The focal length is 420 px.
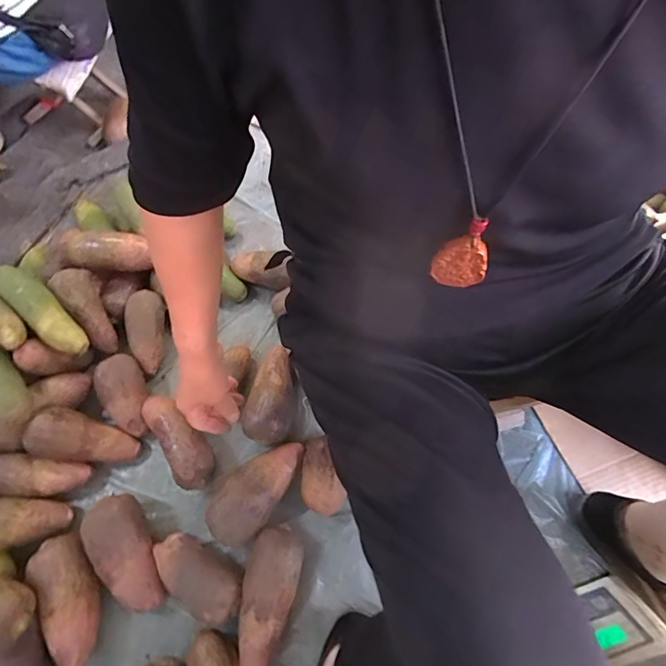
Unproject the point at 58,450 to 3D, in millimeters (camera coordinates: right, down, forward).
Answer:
(-429, 183, 656)

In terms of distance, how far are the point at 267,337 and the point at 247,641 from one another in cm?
47.2

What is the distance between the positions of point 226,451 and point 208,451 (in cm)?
6.8

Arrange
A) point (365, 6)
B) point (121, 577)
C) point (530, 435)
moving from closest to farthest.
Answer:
point (365, 6), point (121, 577), point (530, 435)

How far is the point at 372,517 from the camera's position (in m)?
0.32

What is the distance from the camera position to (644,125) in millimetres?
196

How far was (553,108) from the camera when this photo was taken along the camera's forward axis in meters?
0.19

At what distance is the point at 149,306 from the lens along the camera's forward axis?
77.6 centimetres

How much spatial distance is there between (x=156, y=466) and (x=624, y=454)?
2.497 ft

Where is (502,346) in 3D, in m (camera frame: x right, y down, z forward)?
(0.134, 0.010, 0.331)

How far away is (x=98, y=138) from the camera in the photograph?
43.87 inches

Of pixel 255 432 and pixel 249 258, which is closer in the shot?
pixel 255 432

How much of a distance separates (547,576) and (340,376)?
208 mm

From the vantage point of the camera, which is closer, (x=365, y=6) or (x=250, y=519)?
(x=365, y=6)

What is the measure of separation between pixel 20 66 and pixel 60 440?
79.7 cm

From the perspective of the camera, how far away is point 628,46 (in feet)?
0.56

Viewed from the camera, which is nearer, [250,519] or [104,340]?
[250,519]

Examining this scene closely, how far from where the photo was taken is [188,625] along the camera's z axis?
0.60 metres

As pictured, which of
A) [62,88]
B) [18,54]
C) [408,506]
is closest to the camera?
[408,506]

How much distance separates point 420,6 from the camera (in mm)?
165

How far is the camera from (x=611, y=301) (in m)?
0.34

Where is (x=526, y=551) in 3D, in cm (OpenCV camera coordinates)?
(12.7, 14.4, 27.6)

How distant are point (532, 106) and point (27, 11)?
109.2 centimetres
